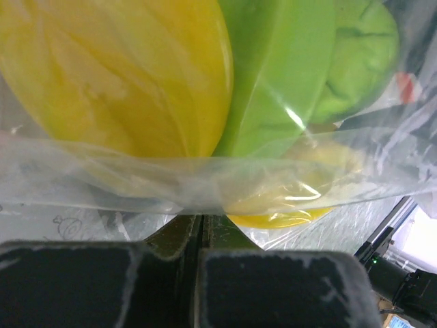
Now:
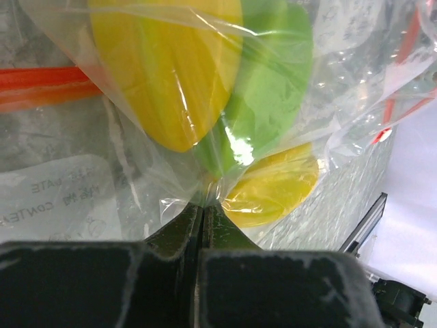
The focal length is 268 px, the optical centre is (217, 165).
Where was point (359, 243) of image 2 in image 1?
[394, 228]
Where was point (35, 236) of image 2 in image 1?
out of view
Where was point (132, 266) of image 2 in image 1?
on the gripper
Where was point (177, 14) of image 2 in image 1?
out of view
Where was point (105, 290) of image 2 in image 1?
on the gripper
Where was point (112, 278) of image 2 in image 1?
on the gripper
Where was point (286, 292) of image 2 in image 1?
on the gripper
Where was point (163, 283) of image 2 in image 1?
on the gripper
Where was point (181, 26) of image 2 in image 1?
out of view
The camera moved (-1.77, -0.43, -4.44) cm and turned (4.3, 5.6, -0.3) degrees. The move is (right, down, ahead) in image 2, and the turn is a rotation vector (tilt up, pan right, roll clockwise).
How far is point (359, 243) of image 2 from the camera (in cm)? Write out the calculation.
In image 1: (394, 228)
Lens distortion: small
Without the rotation = (394, 228) rotated by (-4.3, -5.6, 0.3) degrees = (361, 246)
Parallax in y = 246 - 243 = 3 px, too small to triangulate
Depth: about 62.9 cm
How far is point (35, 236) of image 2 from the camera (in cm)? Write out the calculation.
In image 1: out of view, so can't triangulate
Depth: about 12.6 cm
